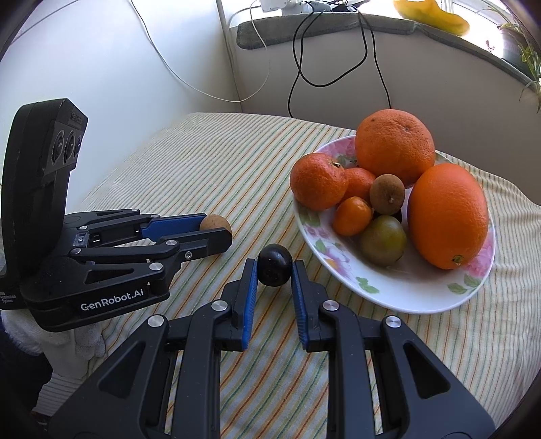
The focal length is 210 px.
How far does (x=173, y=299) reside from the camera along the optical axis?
13.6 centimetres

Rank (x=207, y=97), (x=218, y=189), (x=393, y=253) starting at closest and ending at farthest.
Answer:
(x=393, y=253) → (x=218, y=189) → (x=207, y=97)

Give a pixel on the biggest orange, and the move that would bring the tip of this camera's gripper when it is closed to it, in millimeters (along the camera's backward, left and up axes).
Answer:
(395, 146), offset (3, -89, 85)

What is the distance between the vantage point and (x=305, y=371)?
0.09m

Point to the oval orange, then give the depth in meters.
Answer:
(448, 216), 0.086 meters

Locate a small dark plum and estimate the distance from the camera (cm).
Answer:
(274, 265), 11.2 cm

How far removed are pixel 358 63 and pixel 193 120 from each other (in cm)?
35.7

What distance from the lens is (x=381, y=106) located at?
35.8 cm

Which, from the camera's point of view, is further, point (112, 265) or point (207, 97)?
point (207, 97)

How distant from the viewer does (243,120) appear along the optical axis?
325 mm

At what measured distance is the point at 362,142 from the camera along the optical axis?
14.8 cm

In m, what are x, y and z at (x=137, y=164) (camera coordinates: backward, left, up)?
(-0.303, 0.234, 0.086)

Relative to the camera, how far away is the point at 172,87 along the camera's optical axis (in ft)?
1.18

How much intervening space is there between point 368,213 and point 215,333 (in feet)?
0.36

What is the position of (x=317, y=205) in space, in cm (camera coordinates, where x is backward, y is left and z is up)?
(-12.8, -2.9, 0.5)

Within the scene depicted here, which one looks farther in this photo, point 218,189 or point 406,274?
point 218,189

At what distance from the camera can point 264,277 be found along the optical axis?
0.12 m

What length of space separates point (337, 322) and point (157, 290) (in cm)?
7.6

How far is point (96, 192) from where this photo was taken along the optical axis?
0.898 ft

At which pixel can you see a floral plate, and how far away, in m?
(399, 290), 0.098 m

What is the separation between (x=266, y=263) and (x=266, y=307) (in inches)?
1.39
